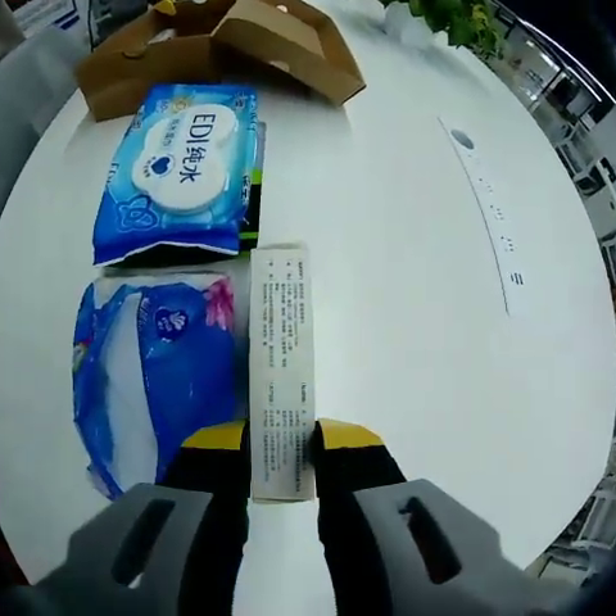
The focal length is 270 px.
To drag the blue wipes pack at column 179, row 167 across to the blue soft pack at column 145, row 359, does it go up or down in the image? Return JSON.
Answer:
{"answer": "down"}
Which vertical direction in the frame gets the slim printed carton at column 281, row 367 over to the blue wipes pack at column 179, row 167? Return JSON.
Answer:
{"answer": "up"}
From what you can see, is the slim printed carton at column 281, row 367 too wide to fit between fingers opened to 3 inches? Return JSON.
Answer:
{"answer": false}
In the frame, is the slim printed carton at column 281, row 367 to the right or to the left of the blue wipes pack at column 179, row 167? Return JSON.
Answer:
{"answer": "right"}
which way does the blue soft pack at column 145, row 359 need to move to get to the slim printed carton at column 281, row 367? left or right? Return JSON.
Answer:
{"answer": "right"}
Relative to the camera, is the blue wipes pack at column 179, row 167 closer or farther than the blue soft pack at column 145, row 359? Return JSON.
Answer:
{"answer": "farther"}
